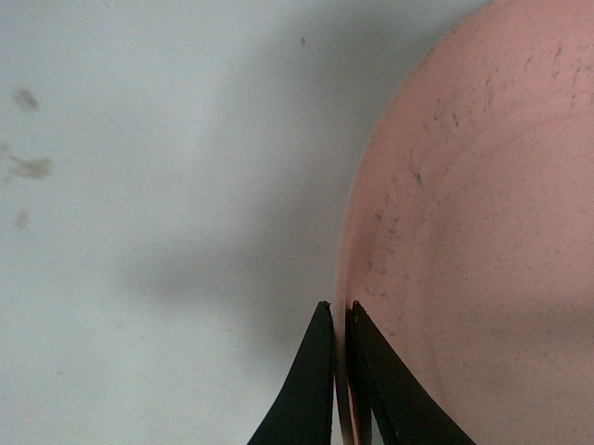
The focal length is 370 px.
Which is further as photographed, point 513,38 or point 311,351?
point 513,38

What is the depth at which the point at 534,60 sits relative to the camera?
0.426 feet

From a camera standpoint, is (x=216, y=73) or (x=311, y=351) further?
(x=216, y=73)

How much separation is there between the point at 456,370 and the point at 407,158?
0.07m

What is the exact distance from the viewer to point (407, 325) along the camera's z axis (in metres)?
0.12

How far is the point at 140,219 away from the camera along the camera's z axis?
0.469 feet

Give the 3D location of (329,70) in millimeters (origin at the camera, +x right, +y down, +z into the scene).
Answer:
(13, -63, 148)

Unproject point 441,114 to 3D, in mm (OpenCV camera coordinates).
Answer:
(50, -39, 127)

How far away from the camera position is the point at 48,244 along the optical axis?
14.3 centimetres

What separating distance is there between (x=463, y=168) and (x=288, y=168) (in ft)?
0.21

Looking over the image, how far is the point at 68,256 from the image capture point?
0.467 feet

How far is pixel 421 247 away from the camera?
126 millimetres

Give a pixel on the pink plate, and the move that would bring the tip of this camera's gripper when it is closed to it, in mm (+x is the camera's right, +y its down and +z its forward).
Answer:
(483, 233), offset (56, -20, 27)

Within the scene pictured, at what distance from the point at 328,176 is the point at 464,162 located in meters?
0.05

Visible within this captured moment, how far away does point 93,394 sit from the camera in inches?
5.38

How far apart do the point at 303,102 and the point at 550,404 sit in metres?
0.14

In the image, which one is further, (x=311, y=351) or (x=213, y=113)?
(x=213, y=113)

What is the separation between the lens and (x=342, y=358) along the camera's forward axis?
8.8 cm
